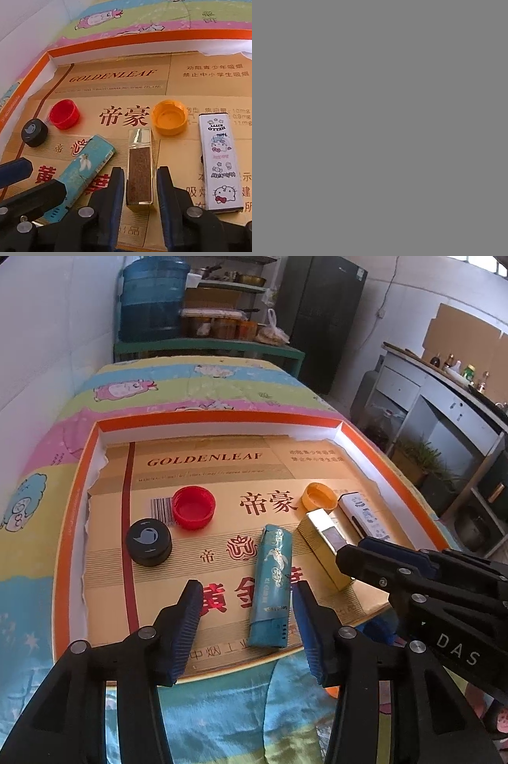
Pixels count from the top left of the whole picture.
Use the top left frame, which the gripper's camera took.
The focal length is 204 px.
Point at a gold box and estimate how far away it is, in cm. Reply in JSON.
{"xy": [140, 169], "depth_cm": 13.4}
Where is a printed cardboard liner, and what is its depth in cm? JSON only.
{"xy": [111, 87], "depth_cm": 22.3}
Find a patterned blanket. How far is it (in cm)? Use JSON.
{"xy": [210, 8], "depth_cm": 35.0}
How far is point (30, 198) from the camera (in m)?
0.10
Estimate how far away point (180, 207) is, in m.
0.09
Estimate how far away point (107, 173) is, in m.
0.16
